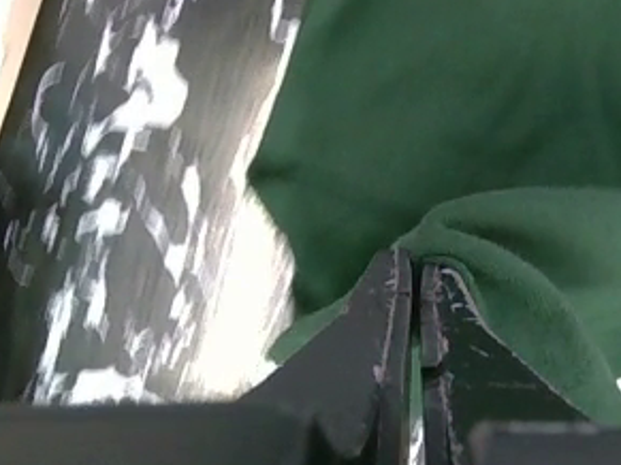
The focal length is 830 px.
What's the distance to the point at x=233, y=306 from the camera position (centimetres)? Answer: 36.7 centimeters
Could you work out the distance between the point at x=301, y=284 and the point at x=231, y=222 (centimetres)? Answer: 4.1 centimeters
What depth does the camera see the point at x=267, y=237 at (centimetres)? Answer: 35.7 centimeters
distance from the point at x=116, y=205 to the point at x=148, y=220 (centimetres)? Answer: 1.5 centimeters
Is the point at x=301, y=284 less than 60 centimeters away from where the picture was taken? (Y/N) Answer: Y
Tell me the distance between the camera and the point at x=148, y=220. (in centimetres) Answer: 36.6 centimeters
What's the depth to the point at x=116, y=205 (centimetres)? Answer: 36.7 centimeters
